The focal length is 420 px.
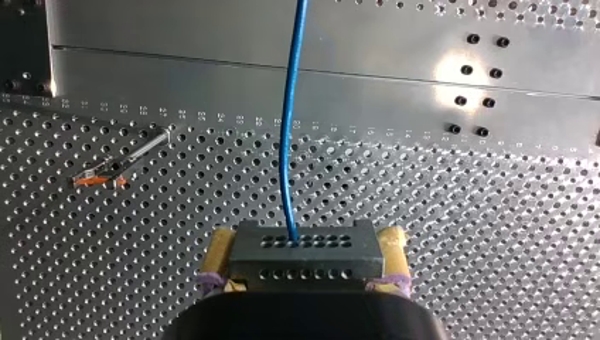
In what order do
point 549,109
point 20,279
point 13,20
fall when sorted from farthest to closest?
1. point 20,279
2. point 549,109
3. point 13,20

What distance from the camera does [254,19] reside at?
416 mm

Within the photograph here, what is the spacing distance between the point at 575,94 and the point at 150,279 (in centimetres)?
50.8

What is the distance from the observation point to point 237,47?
0.425 metres

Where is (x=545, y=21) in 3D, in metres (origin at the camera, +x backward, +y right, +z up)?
(-0.420, 0.240, 0.157)

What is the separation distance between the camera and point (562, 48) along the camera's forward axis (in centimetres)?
42.8

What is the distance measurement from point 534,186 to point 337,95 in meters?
0.242

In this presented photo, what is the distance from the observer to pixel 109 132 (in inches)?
17.68

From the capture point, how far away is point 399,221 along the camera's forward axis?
0.486 meters

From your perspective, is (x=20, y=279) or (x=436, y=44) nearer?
(x=436, y=44)

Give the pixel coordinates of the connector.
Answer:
[304,254]

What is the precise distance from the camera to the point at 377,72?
0.434m

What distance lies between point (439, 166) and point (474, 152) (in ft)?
0.130

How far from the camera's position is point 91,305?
0.513 m

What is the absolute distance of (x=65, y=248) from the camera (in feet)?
1.605

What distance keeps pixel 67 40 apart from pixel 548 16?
473mm

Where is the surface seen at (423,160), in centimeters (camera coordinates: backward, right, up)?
(-46.5, 13.3, 2.3)

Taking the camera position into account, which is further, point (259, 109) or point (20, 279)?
point (20, 279)
